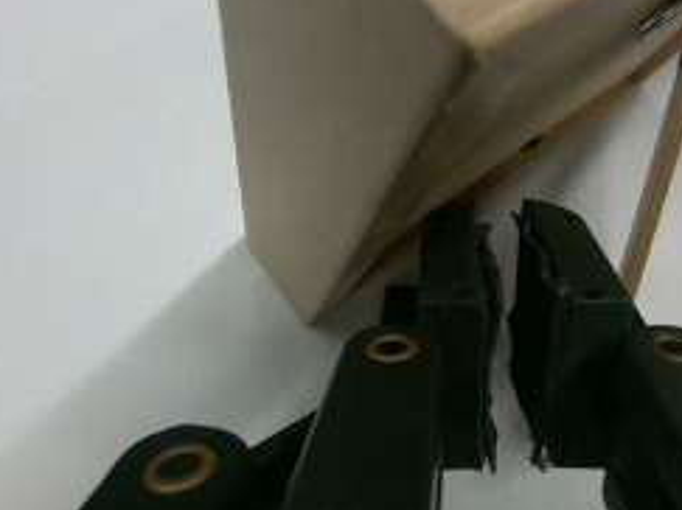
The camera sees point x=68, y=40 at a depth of 20.6 cm.
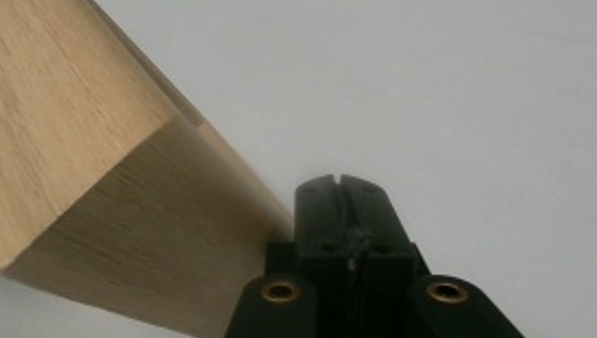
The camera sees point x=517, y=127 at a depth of 23.0 cm.
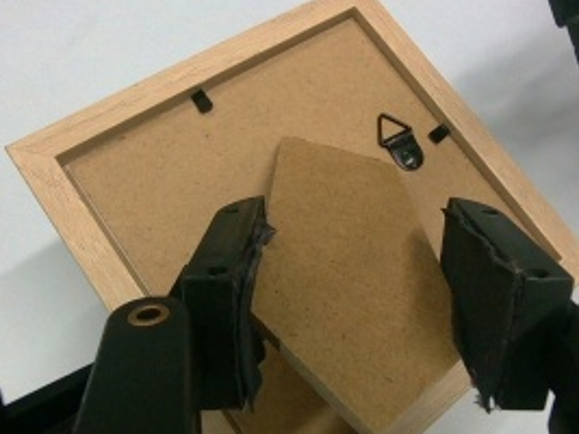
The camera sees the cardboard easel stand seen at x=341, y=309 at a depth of 8.5 cm.
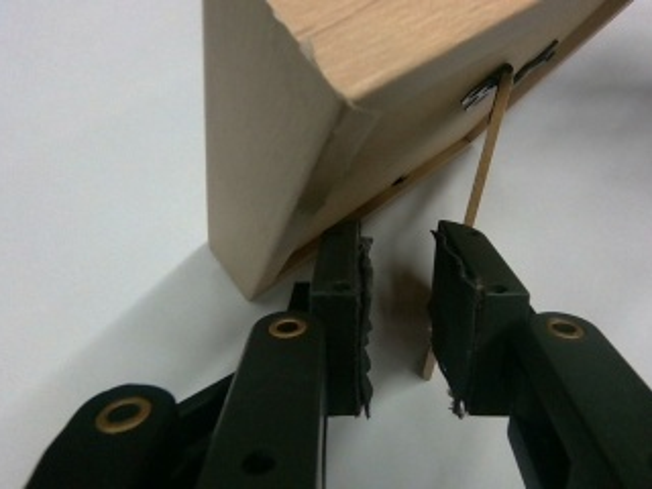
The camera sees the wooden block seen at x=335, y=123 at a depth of 4.3 cm.
